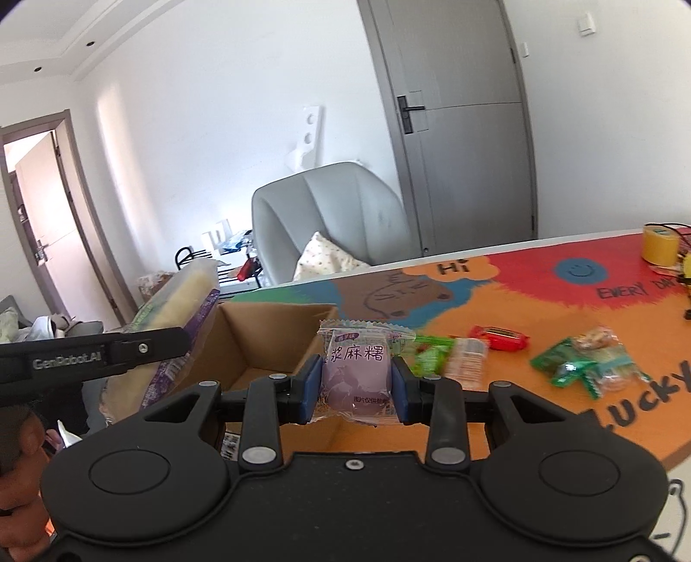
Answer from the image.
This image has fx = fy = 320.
* **real distance the surface at column 325, row 20 to the surface at column 499, row 399:** 210 cm
* **the surface at column 321, row 25 compared to the surface at column 499, row 399, nearer:** the surface at column 499, row 399
* **farther one between the surface at column 471, row 213 and the surface at column 84, row 311:** the surface at column 84, row 311
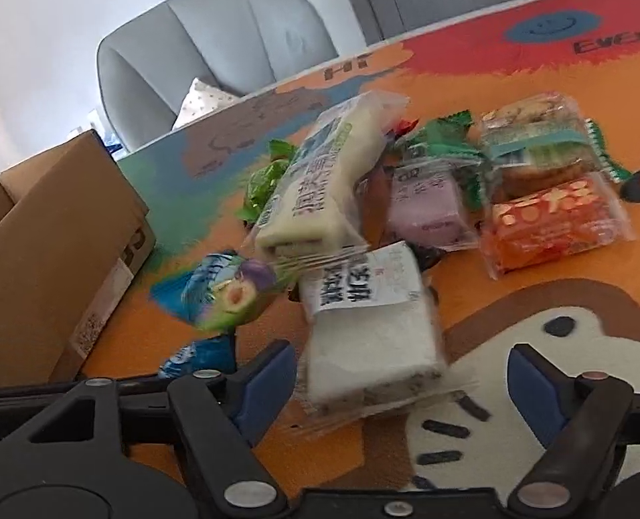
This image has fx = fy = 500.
* **real distance the surface at column 381, row 191 to the surface at column 45, row 223:** 20 cm
* **the surface at column 381, row 191 compared to the surface at column 545, row 68, nearer:** the surface at column 381, row 191
* **farther one between the surface at column 531, row 138 and the surface at column 460, row 45:** the surface at column 460, row 45
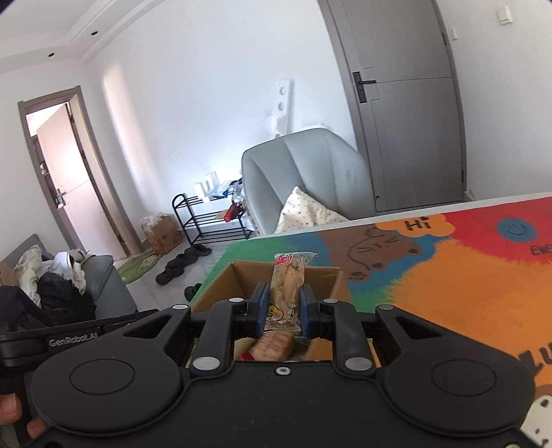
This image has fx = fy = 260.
* **real distance the surface at column 386, row 212 to the surface at column 401, row 78:** 107 cm
* **the surface at column 386, row 212 compared to the surface at column 76, row 298, nearer:** the surface at column 76, row 298
* **farther one between the surface at column 282, row 344 and the surface at column 475, row 192:** the surface at column 475, row 192
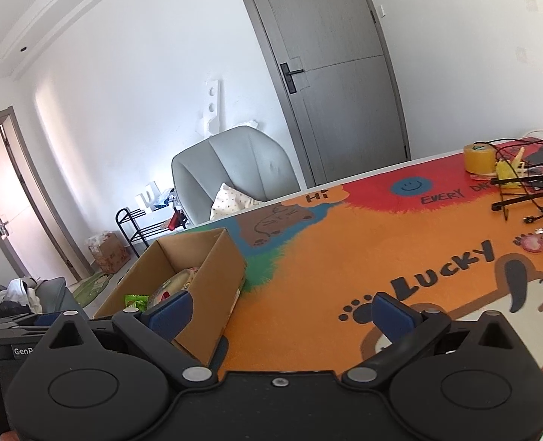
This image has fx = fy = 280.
* **real distance the surface at column 465, row 136 to the surface at column 242, row 353:** 135 cm
* **the surface at column 156, row 232 compared to the surface at column 303, row 113, nearer:** the surface at column 303, row 113
* **farther one between the surface at column 351, row 82 and the surface at column 465, row 136:** the surface at column 351, row 82
